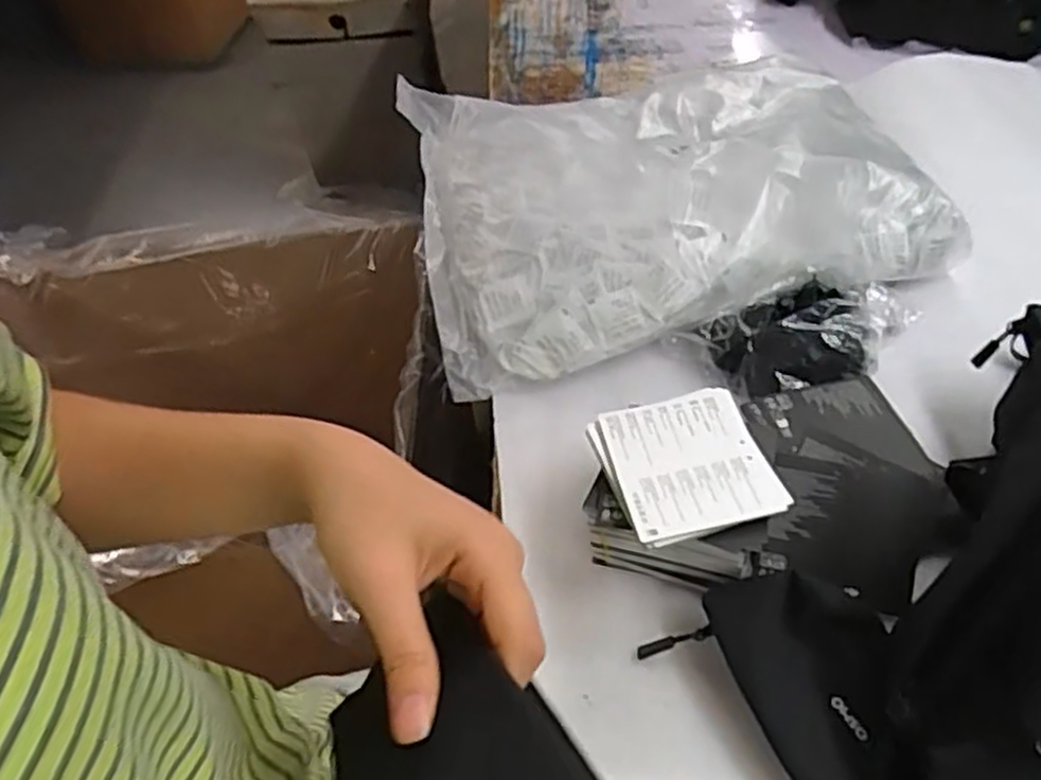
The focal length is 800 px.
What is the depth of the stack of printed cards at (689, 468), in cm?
49.3
